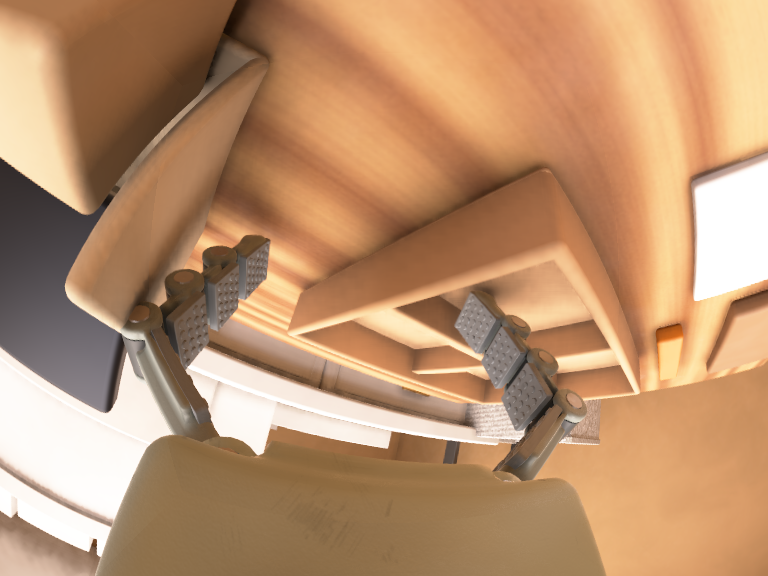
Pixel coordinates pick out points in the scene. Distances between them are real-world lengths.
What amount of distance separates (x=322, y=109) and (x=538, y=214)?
2.83 inches

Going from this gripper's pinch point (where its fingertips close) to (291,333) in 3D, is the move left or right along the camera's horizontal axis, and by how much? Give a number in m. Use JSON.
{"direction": "left", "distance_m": 0.055}

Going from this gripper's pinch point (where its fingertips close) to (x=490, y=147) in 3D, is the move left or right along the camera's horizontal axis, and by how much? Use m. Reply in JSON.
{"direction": "right", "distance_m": 0.039}

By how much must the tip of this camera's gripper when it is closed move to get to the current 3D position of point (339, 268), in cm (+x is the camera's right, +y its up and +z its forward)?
(-1.9, 0.8, 2.2)

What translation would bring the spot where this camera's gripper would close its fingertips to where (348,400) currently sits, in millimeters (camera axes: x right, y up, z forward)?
(-100, -340, 699)

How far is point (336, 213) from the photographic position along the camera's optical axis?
0.127m

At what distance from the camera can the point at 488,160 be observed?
0.086m

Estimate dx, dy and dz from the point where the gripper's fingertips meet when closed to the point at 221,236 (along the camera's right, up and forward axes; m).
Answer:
(-0.095, 0.028, 0.016)

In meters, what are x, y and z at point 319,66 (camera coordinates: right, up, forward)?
(-0.018, 0.063, 0.067)

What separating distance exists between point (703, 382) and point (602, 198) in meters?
2.176

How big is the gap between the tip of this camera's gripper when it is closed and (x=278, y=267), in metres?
0.074

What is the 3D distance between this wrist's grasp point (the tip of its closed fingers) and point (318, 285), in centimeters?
5.0

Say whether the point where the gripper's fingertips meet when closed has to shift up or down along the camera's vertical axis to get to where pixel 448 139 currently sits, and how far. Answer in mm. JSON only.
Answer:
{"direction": "up", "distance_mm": 42}

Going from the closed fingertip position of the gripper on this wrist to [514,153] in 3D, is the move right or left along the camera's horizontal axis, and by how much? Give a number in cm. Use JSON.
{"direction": "right", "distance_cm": 4.7}

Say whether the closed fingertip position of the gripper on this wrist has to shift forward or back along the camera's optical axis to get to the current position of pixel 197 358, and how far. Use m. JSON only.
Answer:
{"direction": "forward", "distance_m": 0.463}

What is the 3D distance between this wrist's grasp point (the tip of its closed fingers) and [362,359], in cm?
9.7

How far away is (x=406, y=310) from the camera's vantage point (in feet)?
0.474

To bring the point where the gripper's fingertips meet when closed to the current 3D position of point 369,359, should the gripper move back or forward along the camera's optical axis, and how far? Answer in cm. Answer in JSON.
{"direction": "forward", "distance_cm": 8.0}

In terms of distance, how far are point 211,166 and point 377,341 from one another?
0.605 ft

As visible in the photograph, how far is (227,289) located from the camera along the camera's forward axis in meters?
0.103
